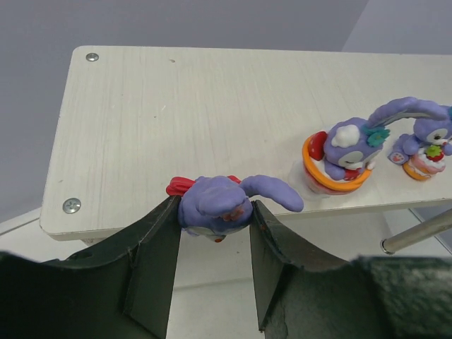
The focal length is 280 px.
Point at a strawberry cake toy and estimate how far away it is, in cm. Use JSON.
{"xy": [419, 152], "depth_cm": 23.5}
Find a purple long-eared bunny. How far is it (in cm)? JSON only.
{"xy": [215, 208], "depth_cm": 11.2}
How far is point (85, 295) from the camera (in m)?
0.051
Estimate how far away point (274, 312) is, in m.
0.073
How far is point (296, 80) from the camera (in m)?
0.294
